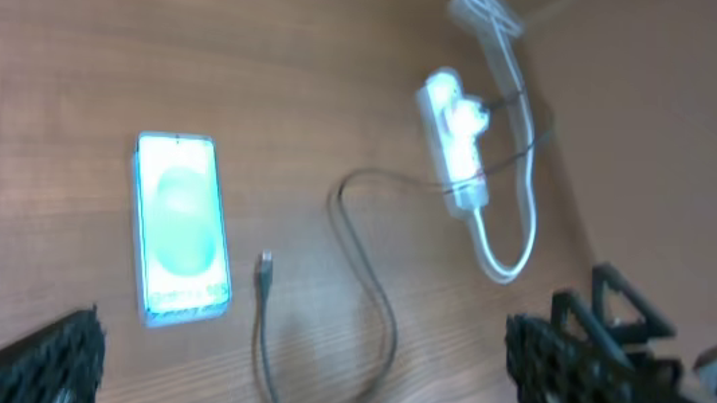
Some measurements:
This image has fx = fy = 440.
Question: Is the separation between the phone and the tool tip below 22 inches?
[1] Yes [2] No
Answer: 1

